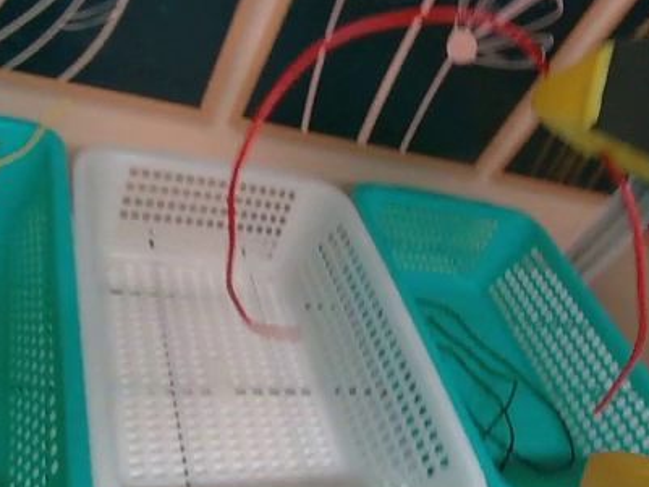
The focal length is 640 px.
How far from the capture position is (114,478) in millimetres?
332

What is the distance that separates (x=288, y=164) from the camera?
2.304 ft

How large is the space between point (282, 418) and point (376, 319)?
11.5 centimetres

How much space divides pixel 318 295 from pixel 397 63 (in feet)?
0.803

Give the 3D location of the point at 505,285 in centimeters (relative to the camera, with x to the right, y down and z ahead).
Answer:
(21.3, 5.0, 77.9)

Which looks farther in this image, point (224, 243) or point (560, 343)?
point (560, 343)

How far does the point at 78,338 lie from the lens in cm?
38.1

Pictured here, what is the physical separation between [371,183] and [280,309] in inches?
6.58

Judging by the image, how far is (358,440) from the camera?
1.748 ft

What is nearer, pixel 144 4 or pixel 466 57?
pixel 144 4

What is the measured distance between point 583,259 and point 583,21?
0.400 m

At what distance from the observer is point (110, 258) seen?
1.871 ft

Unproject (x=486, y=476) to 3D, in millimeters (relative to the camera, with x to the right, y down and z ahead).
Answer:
(111, 161, 451)

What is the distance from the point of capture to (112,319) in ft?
1.732

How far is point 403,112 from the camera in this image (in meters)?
0.698

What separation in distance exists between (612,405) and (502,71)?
0.357 metres

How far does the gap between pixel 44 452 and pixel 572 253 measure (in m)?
0.821

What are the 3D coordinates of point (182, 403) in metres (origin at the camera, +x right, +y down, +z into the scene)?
(-0.114, 0.128, 0.500)

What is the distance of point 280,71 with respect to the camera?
2.022 ft

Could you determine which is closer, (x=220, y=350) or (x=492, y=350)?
(x=220, y=350)

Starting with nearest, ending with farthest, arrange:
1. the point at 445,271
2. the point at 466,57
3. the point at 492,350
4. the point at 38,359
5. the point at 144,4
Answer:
the point at 38,359 < the point at 144,4 < the point at 466,57 < the point at 492,350 < the point at 445,271

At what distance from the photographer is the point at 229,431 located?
50.3 centimetres

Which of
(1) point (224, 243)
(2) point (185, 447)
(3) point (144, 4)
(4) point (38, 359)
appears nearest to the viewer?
(4) point (38, 359)
